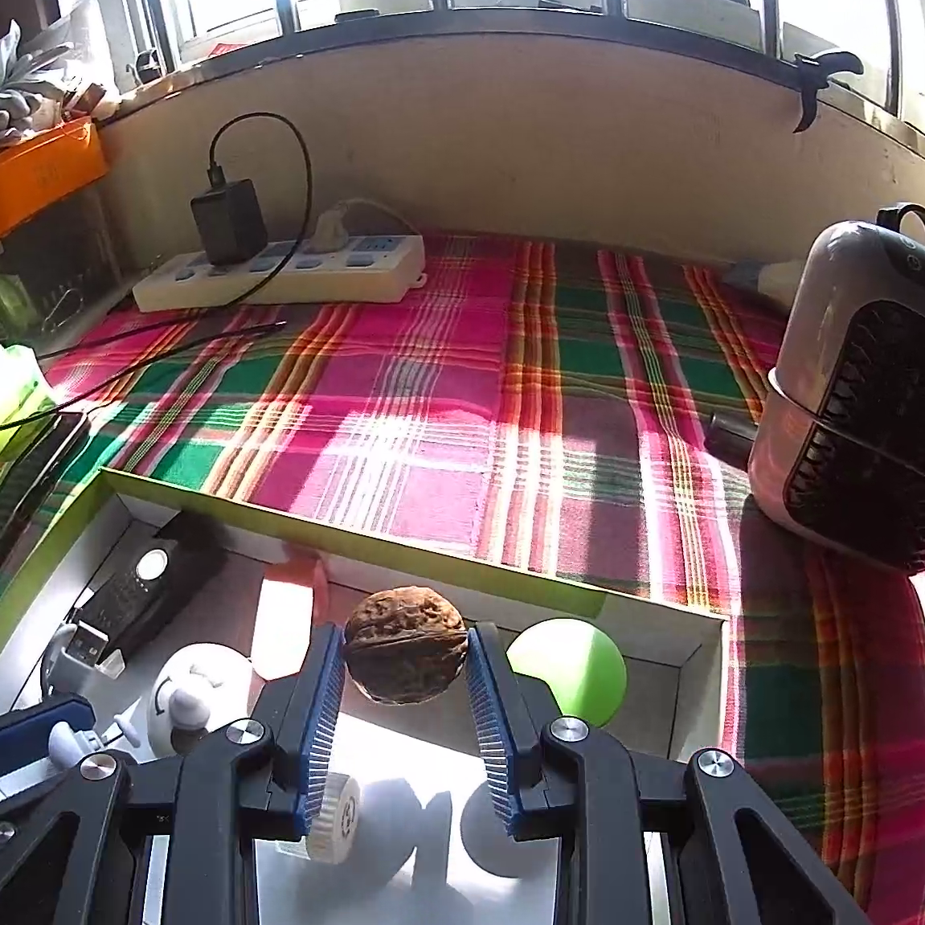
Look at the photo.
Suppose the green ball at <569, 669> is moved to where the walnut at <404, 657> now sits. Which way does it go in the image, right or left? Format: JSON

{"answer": "left"}

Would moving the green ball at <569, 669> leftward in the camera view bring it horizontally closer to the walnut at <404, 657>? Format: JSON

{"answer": "yes"}

